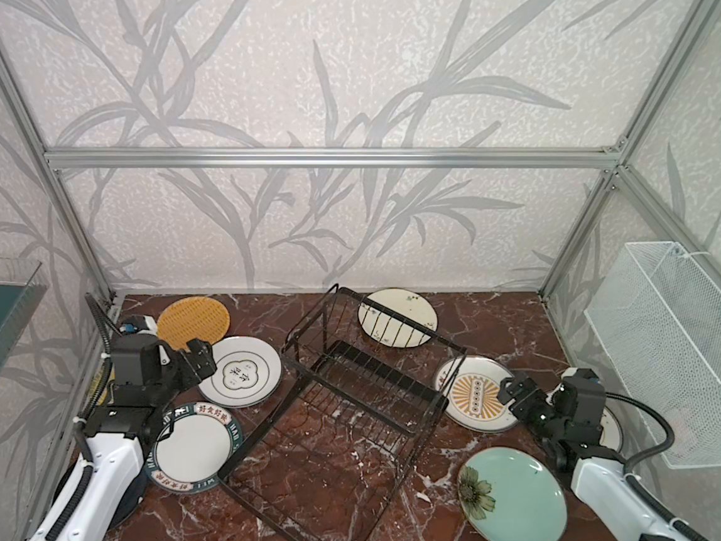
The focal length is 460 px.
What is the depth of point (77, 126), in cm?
94.1
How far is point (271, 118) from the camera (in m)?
0.931
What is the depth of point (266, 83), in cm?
87.8
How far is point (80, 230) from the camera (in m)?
1.103
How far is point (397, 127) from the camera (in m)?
0.949
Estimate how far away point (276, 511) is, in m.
0.868
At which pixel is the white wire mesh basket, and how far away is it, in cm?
(709, 387), 63.9 cm
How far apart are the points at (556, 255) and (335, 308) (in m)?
0.686
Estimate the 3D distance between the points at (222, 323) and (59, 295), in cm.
37.9
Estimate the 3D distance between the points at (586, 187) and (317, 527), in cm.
94.7
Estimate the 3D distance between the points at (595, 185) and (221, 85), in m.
0.840
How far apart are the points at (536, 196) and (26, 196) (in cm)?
111.9
